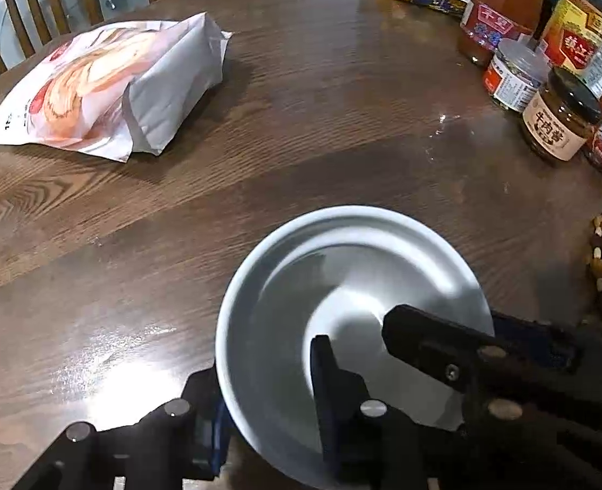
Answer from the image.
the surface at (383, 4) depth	13 in
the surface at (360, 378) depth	3 in
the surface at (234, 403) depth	3 in
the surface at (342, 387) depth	3 in
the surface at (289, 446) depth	3 in
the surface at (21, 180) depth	7 in
